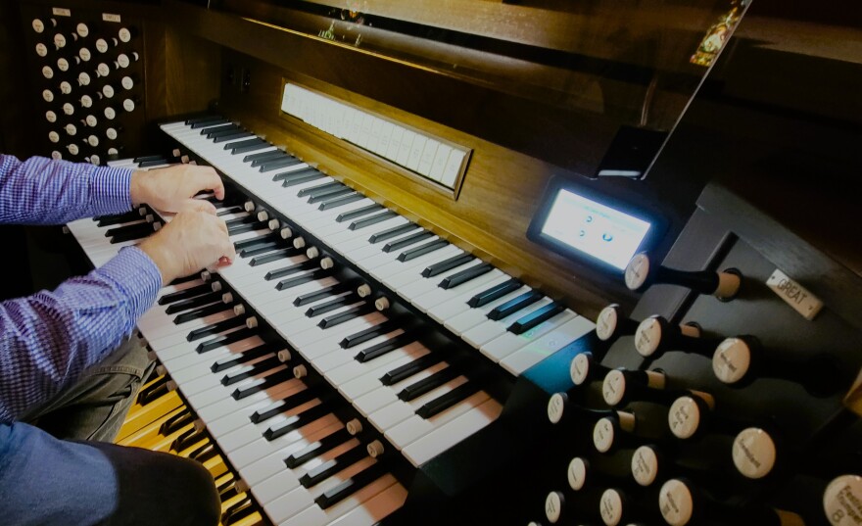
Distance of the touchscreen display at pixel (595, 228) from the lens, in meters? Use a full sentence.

From where the picture was taken, the touchscreen display at pixel (595, 228) is about 0.663 meters away.

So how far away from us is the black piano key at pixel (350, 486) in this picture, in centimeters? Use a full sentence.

The black piano key at pixel (350, 486) has a depth from the camera of 62.5 centimeters.

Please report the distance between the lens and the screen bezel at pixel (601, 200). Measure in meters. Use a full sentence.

The z-distance from the camera to the screen bezel at pixel (601, 200) is 0.653 meters.

